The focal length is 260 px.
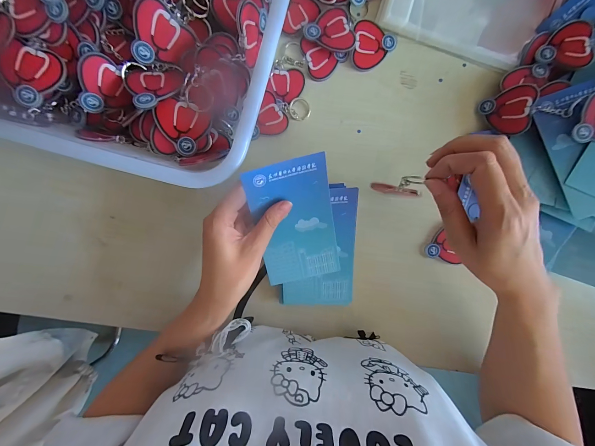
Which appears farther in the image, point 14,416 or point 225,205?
point 14,416

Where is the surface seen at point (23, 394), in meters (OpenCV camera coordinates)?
(-0.639, 0.402, 0.609)

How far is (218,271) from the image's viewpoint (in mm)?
229

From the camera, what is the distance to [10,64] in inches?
8.85

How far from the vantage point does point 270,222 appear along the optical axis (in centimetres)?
24.3

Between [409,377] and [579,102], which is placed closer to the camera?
[409,377]

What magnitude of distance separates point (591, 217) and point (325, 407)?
0.34 metres

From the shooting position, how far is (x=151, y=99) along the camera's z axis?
23.4cm

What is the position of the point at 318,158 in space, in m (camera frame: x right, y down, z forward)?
(0.019, -0.060, 0.240)

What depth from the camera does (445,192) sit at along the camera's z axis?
20.7 cm

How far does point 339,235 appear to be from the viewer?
281mm

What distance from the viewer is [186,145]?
0.26 meters

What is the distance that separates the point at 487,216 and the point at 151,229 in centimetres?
34.3

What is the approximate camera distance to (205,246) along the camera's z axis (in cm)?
23.2

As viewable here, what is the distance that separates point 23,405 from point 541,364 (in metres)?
1.01

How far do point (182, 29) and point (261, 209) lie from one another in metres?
0.18

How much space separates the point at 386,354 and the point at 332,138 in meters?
0.24

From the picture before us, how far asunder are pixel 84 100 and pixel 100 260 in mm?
178

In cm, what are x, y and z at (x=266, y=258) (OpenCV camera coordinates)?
(-3.3, 3.8, 28.1)

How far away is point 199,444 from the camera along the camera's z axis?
16.9 centimetres

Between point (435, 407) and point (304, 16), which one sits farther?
point (304, 16)

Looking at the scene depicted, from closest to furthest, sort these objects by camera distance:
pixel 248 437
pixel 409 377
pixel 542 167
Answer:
1. pixel 248 437
2. pixel 409 377
3. pixel 542 167

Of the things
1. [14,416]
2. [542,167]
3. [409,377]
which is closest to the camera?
[409,377]
